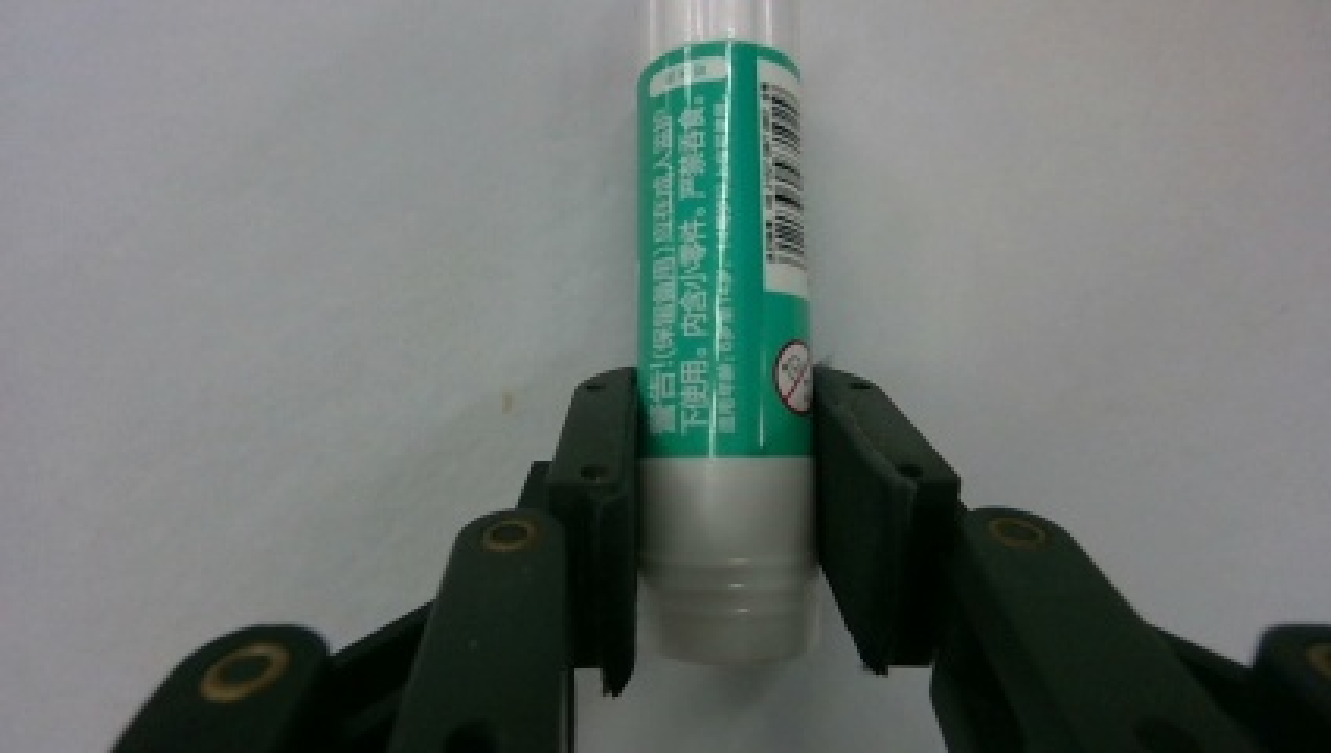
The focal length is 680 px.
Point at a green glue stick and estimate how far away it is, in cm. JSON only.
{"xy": [723, 274], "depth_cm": 7.7}
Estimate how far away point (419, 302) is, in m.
0.118
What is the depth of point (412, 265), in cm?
11.9
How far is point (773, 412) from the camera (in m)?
0.078
